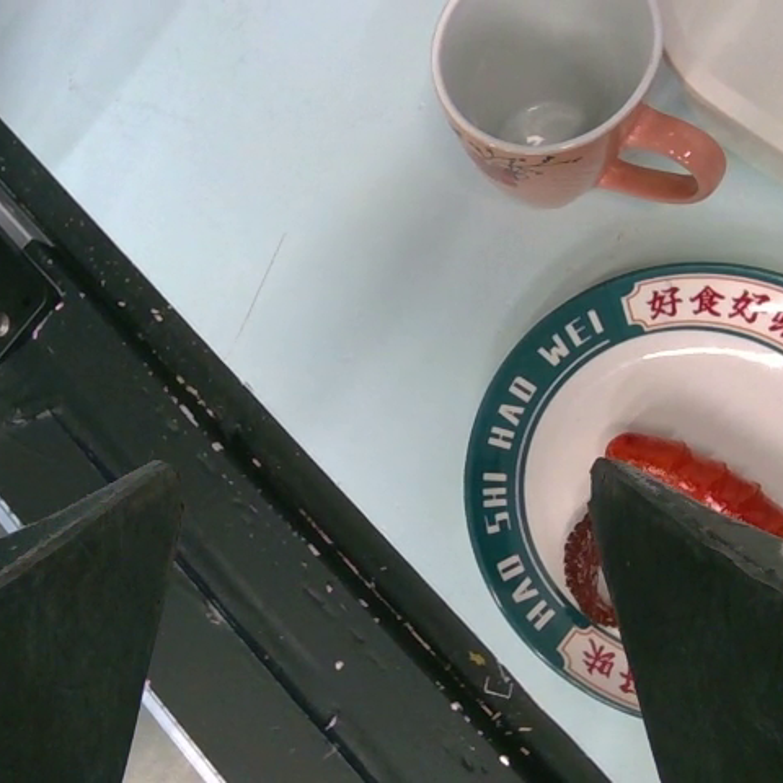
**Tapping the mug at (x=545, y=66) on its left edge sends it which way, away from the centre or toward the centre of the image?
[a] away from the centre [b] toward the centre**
a

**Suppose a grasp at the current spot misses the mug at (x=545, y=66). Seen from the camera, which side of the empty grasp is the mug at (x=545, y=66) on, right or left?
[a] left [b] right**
b

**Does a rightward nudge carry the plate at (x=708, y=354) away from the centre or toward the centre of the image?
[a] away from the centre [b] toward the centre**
a

